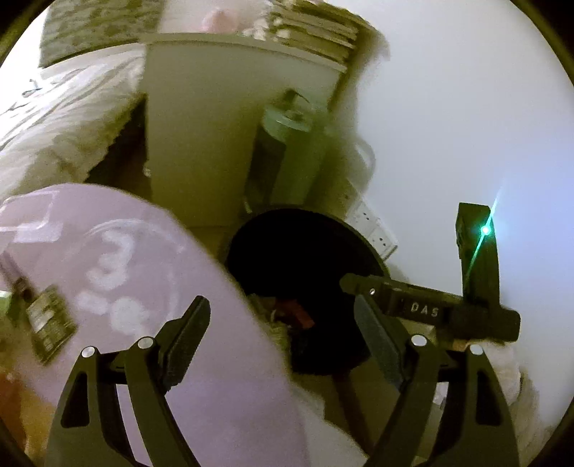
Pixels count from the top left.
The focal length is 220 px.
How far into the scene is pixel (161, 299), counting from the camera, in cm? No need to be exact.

Approx. 16 cm

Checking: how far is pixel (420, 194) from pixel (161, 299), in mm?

Approx. 503 mm

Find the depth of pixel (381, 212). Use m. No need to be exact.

Approx. 0.52 m

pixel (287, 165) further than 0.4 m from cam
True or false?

True

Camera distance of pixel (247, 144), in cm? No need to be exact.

Approx. 66 cm

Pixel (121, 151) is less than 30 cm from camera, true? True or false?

False

